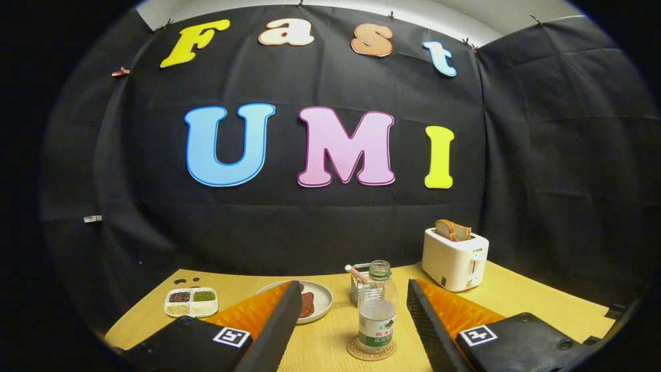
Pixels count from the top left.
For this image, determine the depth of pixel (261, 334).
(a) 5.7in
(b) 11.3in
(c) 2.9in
(c) 2.9in
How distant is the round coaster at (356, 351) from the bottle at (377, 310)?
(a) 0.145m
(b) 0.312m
(a) 0.145m
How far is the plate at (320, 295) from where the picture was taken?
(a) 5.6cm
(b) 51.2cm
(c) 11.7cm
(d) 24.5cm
(b) 51.2cm
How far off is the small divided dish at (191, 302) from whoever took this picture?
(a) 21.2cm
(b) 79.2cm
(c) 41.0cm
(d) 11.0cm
(c) 41.0cm
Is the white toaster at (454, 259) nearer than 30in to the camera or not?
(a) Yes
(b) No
(a) Yes
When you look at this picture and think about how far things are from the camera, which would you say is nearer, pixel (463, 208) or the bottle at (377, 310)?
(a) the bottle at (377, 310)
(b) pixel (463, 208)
(a) the bottle at (377, 310)
